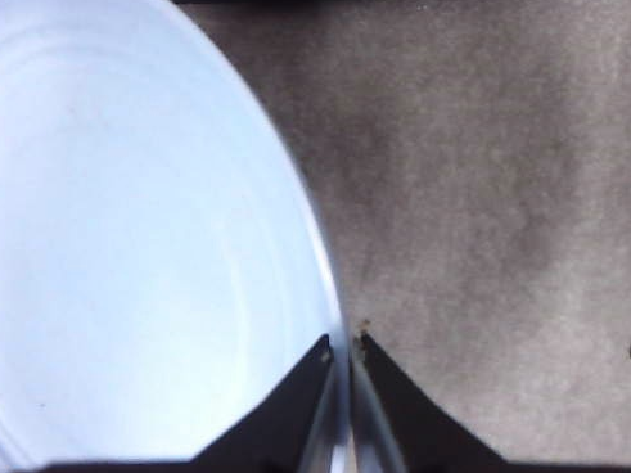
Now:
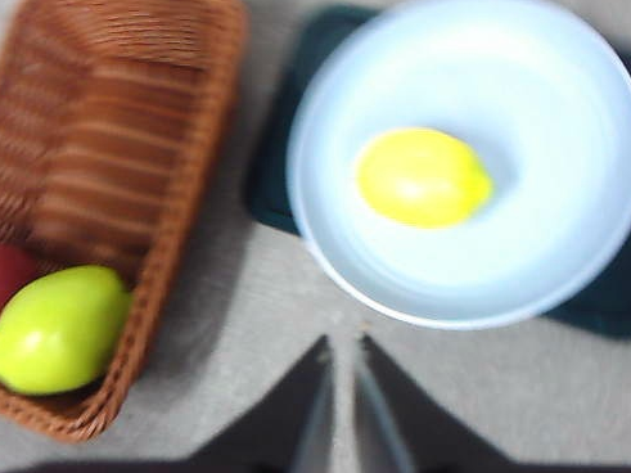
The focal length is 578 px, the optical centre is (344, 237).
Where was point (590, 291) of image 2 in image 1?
out of view
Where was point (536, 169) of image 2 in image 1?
out of view
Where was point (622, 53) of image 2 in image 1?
out of view
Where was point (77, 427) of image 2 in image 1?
out of view
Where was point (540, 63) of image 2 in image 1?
out of view
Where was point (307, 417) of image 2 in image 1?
on the gripper
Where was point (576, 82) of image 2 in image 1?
out of view
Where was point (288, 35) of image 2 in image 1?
out of view
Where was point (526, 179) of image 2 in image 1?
out of view
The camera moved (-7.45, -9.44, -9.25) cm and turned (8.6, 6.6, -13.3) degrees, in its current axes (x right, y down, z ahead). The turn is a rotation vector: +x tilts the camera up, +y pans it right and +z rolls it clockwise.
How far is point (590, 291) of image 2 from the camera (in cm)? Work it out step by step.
In image 1: out of view, so can't triangulate
Depth by eye ≈ 32.1 cm
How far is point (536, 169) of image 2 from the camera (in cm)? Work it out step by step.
In image 1: out of view, so can't triangulate
Depth by eye ≈ 34.2 cm
